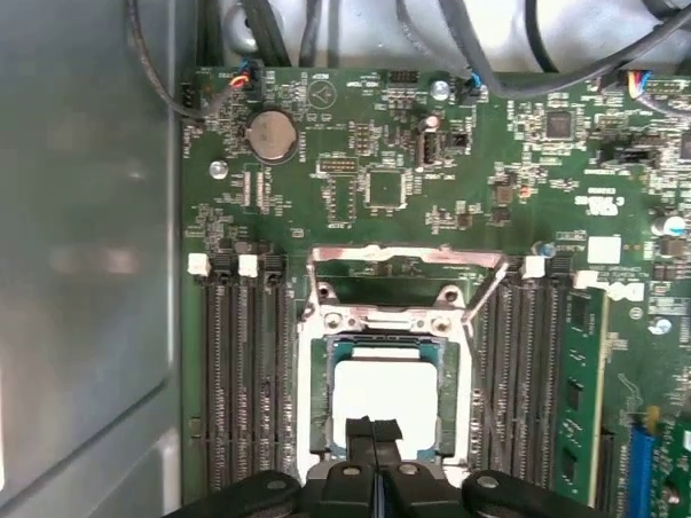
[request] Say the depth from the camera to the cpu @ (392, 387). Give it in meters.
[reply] That's 0.192 m.
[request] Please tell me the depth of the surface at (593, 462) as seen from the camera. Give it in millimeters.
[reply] 170 mm from the camera.
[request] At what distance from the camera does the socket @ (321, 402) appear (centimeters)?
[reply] 20.3 cm, roughly.
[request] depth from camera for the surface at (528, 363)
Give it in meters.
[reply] The surface at (528, 363) sits about 0.199 m away.
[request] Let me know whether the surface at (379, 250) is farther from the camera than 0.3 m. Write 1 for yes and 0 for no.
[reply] 0
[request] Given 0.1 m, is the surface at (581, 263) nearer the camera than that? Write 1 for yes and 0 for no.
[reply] 0
